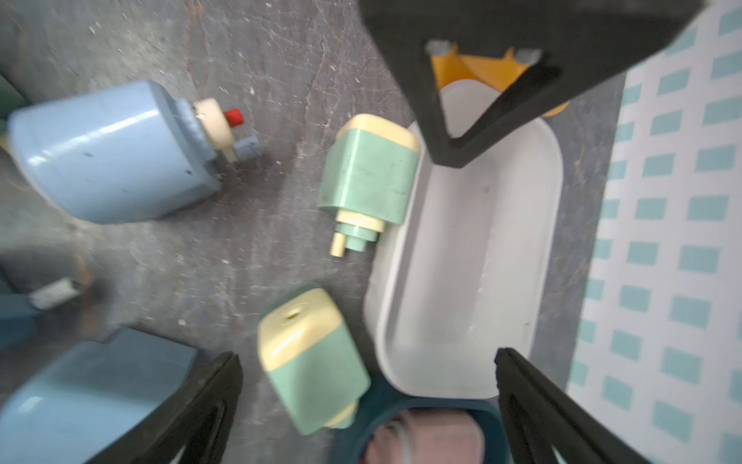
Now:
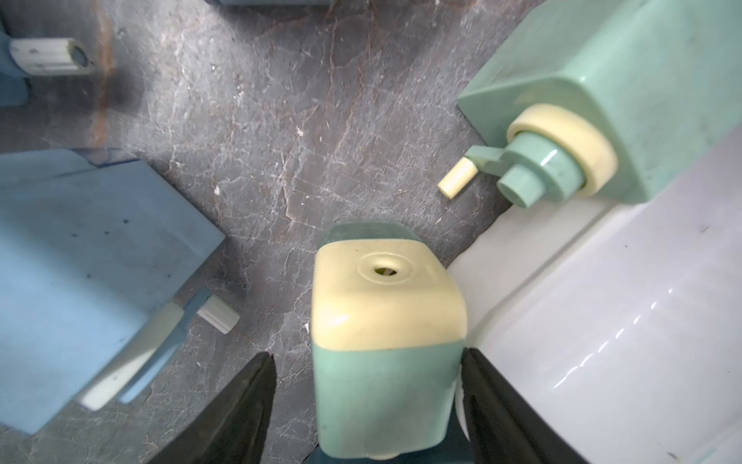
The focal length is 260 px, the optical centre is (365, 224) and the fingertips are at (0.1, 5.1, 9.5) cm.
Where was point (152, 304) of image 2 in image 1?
[168, 399]
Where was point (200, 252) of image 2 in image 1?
[184, 364]
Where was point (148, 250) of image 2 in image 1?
[154, 374]
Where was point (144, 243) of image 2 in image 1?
[150, 372]
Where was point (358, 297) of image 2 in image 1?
[278, 337]
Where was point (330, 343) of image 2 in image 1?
[276, 367]
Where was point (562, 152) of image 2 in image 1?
[359, 226]
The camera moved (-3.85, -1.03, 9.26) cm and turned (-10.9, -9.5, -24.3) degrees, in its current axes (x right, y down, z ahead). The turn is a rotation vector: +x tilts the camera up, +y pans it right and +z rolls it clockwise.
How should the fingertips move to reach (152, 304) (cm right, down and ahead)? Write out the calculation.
In image 1: (168, 399)
Lens distortion: small, but non-square pixels can throw off triangulation
Depth by eye: about 8.5 cm
Right of the camera: about -7.0 cm
Down from the camera: about 2.4 cm
Offset = (right, down, depth) - fingertips = (-7.0, 2.4, 8.5) - (0.1, 5.1, 9.5) = (-7.1, -2.7, -1.0) cm
Is that point where the fingertips would close? no
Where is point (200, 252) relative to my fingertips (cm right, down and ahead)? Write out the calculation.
In image 1: (184, 364)
Lens distortion: small, but non-square pixels can throw off triangulation
Depth by eye: about 11.8 cm
Right of the camera = (x - centre x) * depth / focal length = (200 - 365) * 11.8 / 260 = -7.5 cm
Down from the camera = (y - centre y) * depth / focal length = (252 - 224) * 11.8 / 260 = 1.3 cm
Offset = (right, down, depth) - fingertips = (-7.5, 1.3, 11.8) - (0.1, 5.1, 9.5) = (-7.6, -3.8, 2.3) cm
Is that point where the fingertips would close? no
